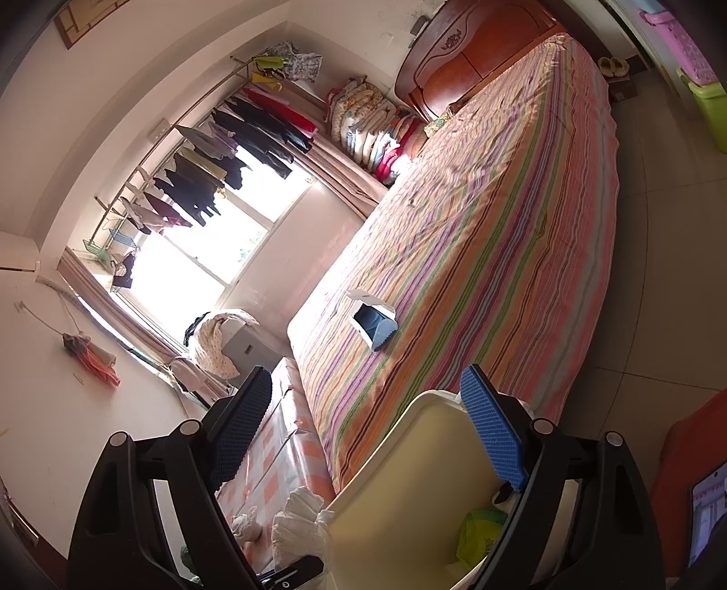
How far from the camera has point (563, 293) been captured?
0.400 m

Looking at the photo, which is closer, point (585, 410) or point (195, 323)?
point (585, 410)

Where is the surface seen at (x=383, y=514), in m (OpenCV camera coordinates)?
(0.020, 0.229, 0.230)

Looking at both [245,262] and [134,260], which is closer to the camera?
[134,260]

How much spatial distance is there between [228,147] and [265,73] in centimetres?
91.2

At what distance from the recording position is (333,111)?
2.248 metres

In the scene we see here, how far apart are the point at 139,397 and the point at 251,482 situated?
1165 millimetres

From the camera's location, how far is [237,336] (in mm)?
2079

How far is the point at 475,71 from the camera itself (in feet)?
4.221

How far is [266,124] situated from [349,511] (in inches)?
106.13

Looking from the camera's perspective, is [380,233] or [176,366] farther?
[176,366]

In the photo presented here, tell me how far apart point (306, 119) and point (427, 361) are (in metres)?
2.561

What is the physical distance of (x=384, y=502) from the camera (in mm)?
232

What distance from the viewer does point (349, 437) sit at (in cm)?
32.9

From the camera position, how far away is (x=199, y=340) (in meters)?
1.954

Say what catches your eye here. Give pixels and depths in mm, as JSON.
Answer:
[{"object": "bin", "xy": [409, 490], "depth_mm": 237}]

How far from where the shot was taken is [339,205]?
9.493ft

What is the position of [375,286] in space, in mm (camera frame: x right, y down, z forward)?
(22, -26, 595)
